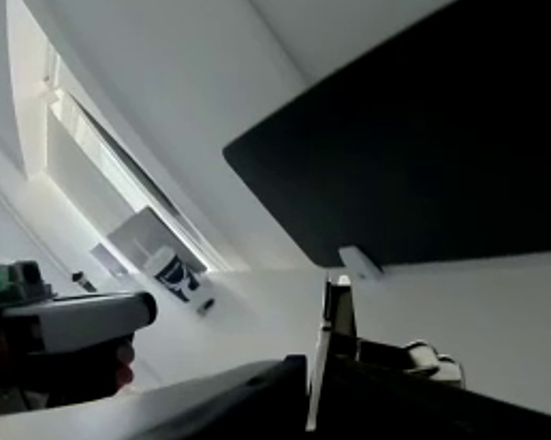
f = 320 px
Prompt: Which is closer to where the photo was taken from, point 54,353 or point 84,110?
A: point 84,110 B: point 54,353
Response: B

Prompt: Any idea how far point 329,148 is from point 24,191?
A: 411 cm B: 282 cm C: 193 cm D: 598 cm
Response: B

Prompt: Measured from the camera, is point 24,191 farther than point 297,86?
A: No B: Yes
Response: B

Prompt: How much greater is the camera distance to point 73,116 than to point 329,148?
A: 68 cm B: 99 cm
Response: B

Prompt: I need to know: is point 144,229 over 60 cm from the camera?
A: Yes B: No
Response: A

